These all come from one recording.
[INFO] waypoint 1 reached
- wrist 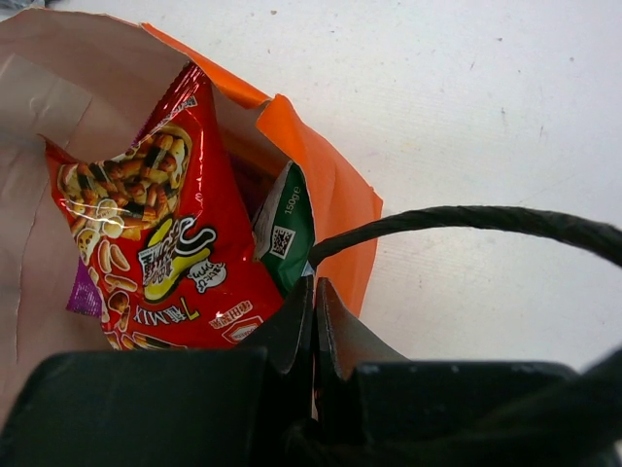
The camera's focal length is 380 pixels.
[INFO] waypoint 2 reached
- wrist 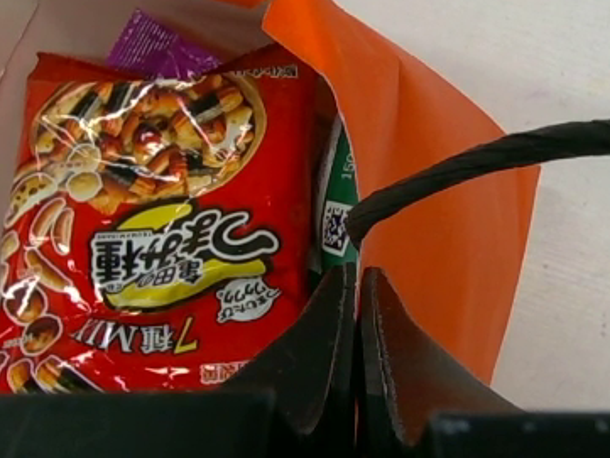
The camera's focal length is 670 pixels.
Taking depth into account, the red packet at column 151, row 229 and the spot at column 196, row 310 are 0.028 m apart.
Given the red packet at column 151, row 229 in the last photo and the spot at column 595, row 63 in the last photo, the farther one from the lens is the spot at column 595, row 63 in the last photo.
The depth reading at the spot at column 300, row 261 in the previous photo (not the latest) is 0.192 m.
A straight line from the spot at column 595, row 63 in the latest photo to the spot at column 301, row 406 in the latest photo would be 0.366 m long.
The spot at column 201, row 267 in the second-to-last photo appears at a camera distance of 0.160 m.
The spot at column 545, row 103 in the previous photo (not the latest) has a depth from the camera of 0.391 m.
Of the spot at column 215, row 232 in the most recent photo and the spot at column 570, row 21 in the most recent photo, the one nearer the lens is the spot at column 215, row 232 in the most recent photo.
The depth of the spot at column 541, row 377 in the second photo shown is 0.359 m.
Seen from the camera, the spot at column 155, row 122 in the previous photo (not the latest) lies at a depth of 0.169 m.
